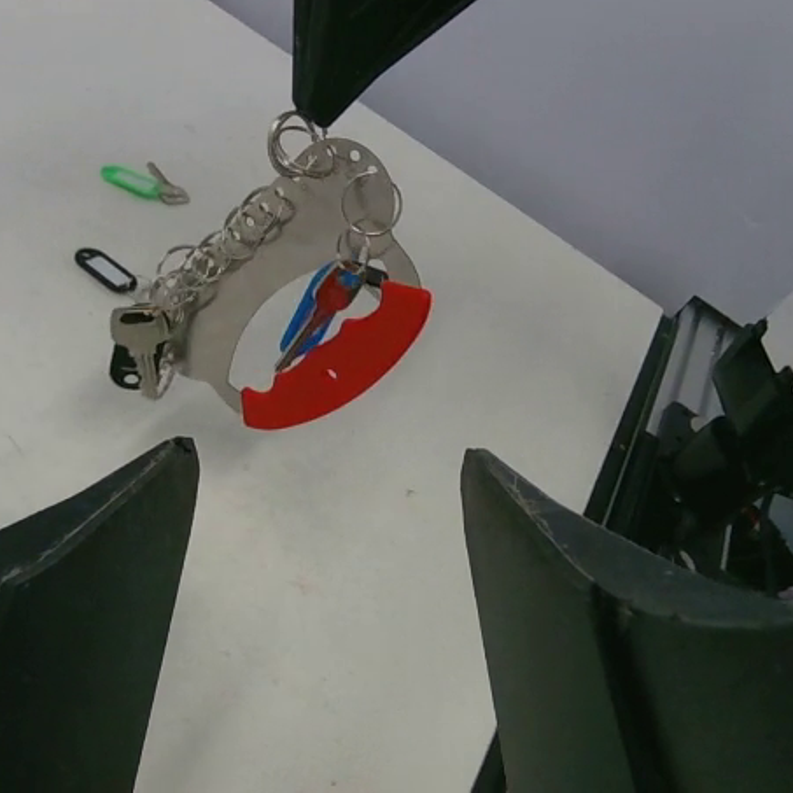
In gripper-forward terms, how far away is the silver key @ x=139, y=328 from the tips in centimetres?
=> 12.6 centimetres
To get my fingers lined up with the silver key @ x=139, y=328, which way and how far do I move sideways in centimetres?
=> left 8.9 centimetres
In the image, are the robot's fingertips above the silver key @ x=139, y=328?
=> no
